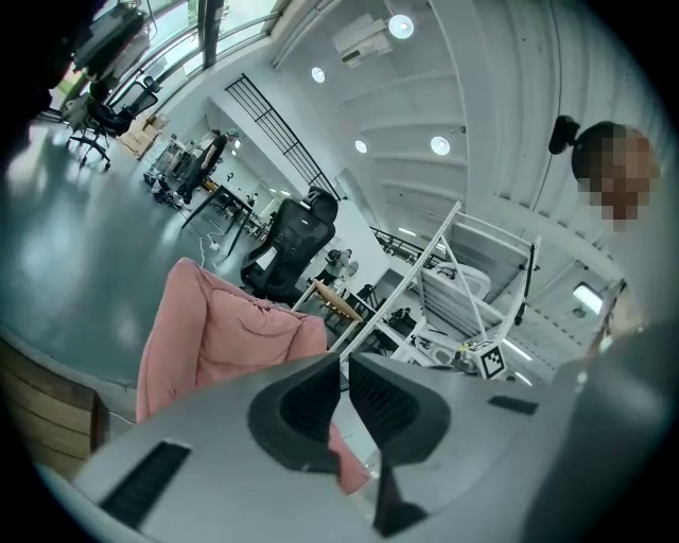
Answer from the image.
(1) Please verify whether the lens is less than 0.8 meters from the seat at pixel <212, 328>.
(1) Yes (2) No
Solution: 1
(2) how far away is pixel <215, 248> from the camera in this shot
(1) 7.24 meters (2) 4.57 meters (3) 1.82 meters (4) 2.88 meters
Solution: 3
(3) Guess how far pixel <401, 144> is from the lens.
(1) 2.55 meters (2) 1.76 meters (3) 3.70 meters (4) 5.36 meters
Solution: 3
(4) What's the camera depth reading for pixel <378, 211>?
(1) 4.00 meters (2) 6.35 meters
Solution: 2
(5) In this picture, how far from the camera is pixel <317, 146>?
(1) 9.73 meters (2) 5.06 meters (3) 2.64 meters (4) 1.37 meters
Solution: 2
